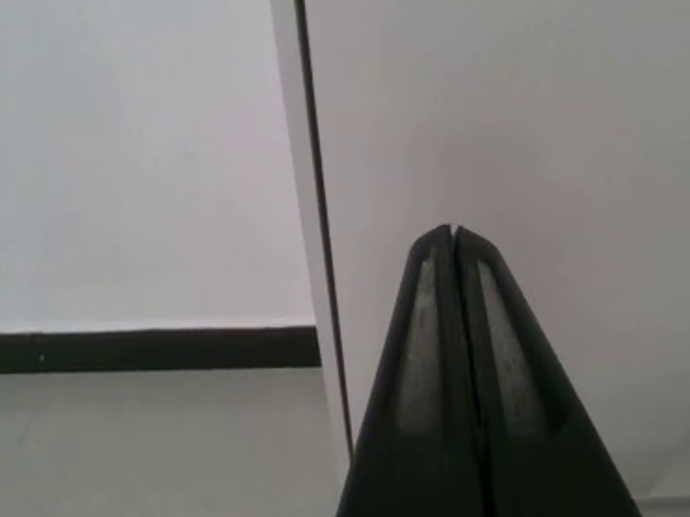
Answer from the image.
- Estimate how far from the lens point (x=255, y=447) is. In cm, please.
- Approx. 67.6cm.
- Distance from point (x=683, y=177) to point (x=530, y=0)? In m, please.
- Approx. 0.110m.
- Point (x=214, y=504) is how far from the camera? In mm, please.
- Approx. 636mm.
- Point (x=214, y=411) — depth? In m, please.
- Approx. 0.713m.
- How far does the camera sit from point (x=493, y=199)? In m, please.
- Approx. 0.262m.
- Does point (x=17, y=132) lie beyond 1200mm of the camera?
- No.
